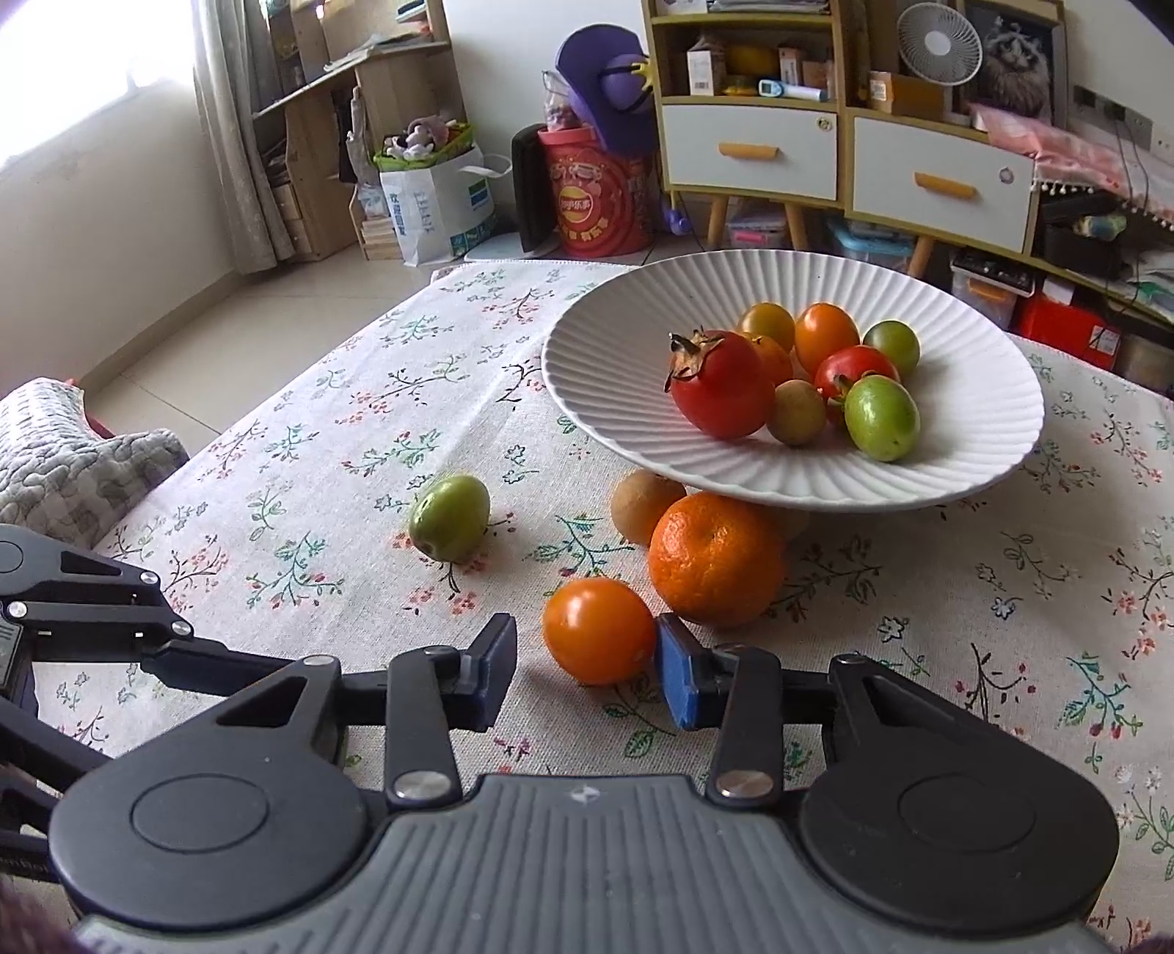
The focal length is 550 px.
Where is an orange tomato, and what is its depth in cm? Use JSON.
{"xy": [599, 630], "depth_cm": 13.3}
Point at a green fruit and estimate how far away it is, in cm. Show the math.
Pixel: (450, 516)
Edge pixels: (430, 558), (472, 475)
Apparent size = √((472 - 430)² + (558 - 475)²) = 93 px
True size ≈ 3.4 cm
Depth = focal length · true size / apparent size = 550 · 3.4 / 93 = 20.1 cm
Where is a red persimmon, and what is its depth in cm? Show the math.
Pixel: (716, 393)
Edge pixels: (712, 437), (724, 331)
Apparent size = √((724 - 712)² + (437 - 331)²) = 107 px
True size ≈ 3.6 cm
Depth = focal length · true size / apparent size = 550 · 3.6 / 107 = 18.5 cm
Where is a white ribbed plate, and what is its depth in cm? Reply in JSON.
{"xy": [976, 382], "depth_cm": 17.8}
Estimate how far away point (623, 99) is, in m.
0.951
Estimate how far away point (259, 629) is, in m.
0.186
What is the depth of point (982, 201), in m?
0.670
